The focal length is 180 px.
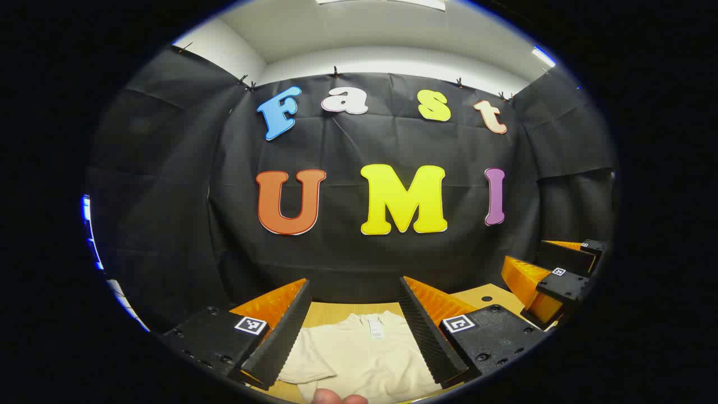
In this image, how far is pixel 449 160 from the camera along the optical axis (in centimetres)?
71.4

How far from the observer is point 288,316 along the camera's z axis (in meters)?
0.078

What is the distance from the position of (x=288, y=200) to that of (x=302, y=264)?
30.6cm

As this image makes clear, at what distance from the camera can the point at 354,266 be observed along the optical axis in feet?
2.242

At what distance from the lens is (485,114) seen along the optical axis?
70.5 cm

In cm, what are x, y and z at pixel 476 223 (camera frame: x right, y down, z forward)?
(53.8, 9.2, 68.5)

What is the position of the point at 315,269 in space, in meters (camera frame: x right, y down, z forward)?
(-0.175, 0.298, 0.681)

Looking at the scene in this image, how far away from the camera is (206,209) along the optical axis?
60.9 cm

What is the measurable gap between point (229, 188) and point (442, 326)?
2.886 feet

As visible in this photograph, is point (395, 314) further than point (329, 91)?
No

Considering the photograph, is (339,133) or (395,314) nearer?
(395,314)

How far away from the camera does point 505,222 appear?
2.255 ft

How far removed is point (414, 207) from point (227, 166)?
0.868 m

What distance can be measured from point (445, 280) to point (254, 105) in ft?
4.604

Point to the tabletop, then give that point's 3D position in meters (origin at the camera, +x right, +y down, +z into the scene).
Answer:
(337, 312), at (-0.080, 0.469, 0.576)

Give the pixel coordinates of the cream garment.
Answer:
(359,358)

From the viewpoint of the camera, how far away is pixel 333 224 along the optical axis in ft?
2.283

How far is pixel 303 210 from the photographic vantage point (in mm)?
705
